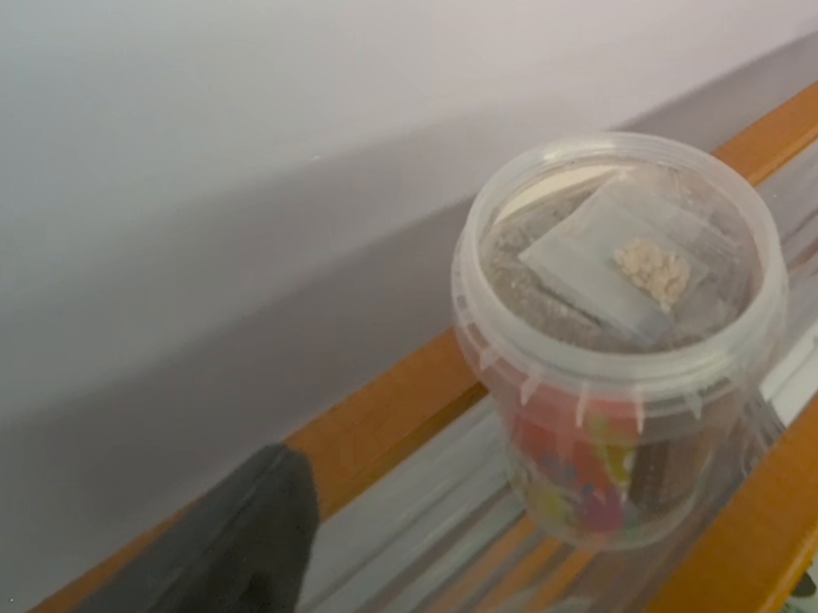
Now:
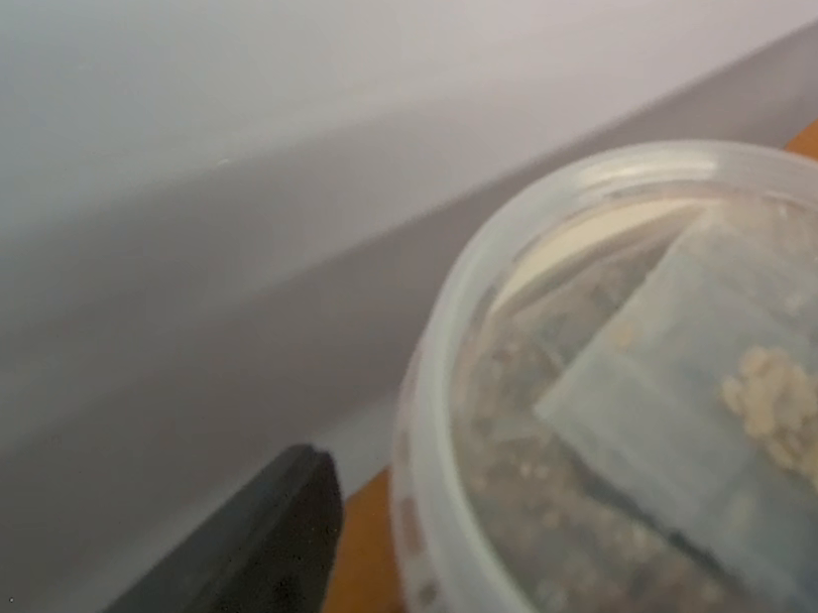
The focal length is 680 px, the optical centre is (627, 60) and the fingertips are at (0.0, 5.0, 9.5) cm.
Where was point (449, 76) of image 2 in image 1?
[473, 97]
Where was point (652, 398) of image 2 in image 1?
[578, 255]
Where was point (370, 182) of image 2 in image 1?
[416, 179]
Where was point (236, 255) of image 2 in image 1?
[322, 228]
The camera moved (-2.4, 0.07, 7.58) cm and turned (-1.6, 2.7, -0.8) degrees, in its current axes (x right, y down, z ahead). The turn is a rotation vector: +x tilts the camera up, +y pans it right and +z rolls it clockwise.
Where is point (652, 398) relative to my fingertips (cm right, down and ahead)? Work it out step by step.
In image 1: (578, 255)
Lens distortion: small
Corrected for the turn = (578, 255) rotated by (1.6, -2.7, 0.8) degrees = (544, 235)
Parallax in y = 235 - 398 = -163 px
Pixels from centre = 235 - 60 = 175 px
Depth = (focal length * move down - pixels from centre * move ahead) / parallax = (680 * 0.07 - 175 * 7.58) / (-163) = (47.6 - 1326.5) / (-163) = -1278.9 / (-163) = 7.8 cm
Right of the camera ≈ 0.3 cm
Down from the camera ≈ 3.6 cm
From the fingertips = (right, down, depth) - fingertips = (0.3, 3.6, 7.8) - (0.0, 5.0, 9.5) = (0.3, -1.4, -1.7) cm
Would the fingertips close on that exact spot? no
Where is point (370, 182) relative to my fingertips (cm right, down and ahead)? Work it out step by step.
In image 1: (416, 179)
Lens distortion: small, but non-square pixels can throw off triangulation
Estimated depth ≈ 24.1 cm
Right of the camera ≈ -9.1 cm
Down from the camera ≈ 4.0 cm
From the fingertips = (right, down, depth) - fingertips = (-9.1, 4.0, 24.1) - (0.0, 5.0, 9.5) = (-9.1, -1.0, 14.6) cm
Would the fingertips close on that exact spot? no
